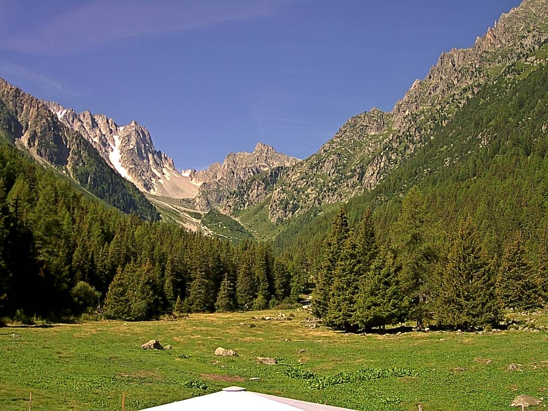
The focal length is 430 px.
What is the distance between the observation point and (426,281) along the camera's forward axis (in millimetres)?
54875

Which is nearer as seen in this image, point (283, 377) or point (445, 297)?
point (283, 377)

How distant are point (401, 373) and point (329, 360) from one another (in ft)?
26.9

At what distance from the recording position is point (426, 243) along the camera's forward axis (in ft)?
178

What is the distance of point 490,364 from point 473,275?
22.4 m

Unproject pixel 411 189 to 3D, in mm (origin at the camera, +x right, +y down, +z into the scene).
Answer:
(19001, -2216, 59812)

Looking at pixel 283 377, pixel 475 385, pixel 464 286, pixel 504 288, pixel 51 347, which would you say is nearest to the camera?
pixel 475 385

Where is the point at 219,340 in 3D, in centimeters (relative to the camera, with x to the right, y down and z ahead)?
(-637, 1577, 5059)

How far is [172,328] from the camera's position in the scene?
64.5 meters

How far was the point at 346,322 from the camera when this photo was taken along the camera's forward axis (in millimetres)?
56938

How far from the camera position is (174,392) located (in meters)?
21.9

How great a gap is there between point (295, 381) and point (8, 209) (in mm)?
50222

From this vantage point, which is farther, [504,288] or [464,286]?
[504,288]

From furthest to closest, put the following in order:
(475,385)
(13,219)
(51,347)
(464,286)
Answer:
(13,219) > (464,286) > (51,347) > (475,385)

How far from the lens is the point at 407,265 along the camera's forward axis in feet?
178

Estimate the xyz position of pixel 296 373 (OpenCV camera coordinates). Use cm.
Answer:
(152, 1139, 2938)

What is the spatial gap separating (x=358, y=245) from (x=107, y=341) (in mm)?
34311

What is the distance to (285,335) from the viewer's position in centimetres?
5584

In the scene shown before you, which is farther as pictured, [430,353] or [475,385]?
[430,353]

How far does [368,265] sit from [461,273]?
13354 millimetres

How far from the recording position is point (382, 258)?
5491cm

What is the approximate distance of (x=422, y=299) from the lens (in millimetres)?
56438

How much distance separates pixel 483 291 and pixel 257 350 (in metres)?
26.2
